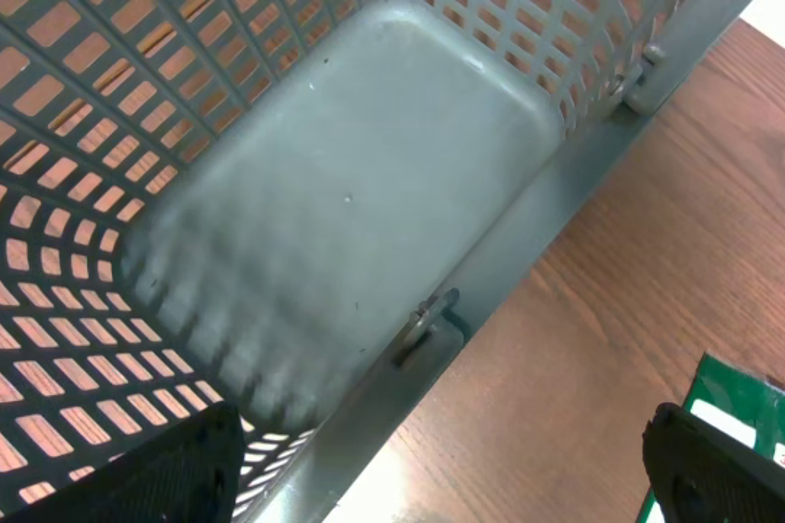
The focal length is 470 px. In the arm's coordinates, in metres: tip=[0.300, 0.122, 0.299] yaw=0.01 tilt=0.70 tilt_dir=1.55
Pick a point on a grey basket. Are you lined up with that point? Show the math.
Grey basket: pixel (271, 268)
Where the gripper would land if lowered straight down: (430, 390)
Error right in the picture: about -0.137 m
Error up in the picture: about 0.099 m
Picture right, in the arm's axes = (cos(yaw), sin(yaw)) = (cos(0.01), sin(0.01)) = (1.000, 0.010)
Picture up, in the arm's axes = (-sin(yaw), cos(yaw)) = (-0.010, 1.000)
Move = error right * picture right + error up * picture up = -0.137 * (1.000, 0.010) + 0.099 * (-0.010, 1.000) = (-0.138, 0.098) m
New position = tip + move = (0.300, 0.122) + (-0.138, 0.098) = (0.162, 0.220) m
Length of the move = sqrt((-0.138)^2 + 0.098^2) = 0.169 m
Lined up (within 0.02 m)? 0.169 >= 0.02, so no
